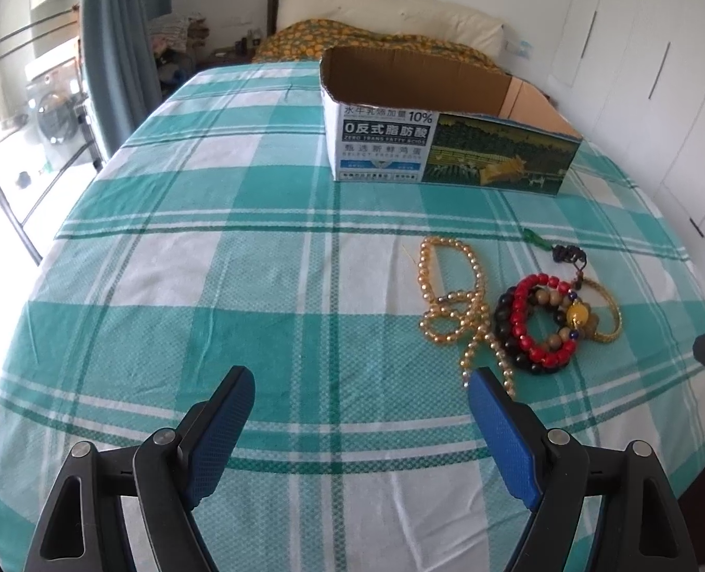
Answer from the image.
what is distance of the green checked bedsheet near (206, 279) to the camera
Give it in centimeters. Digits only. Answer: 20.9
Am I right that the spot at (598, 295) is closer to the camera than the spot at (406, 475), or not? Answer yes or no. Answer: No
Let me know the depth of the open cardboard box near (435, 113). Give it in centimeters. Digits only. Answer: 23.9
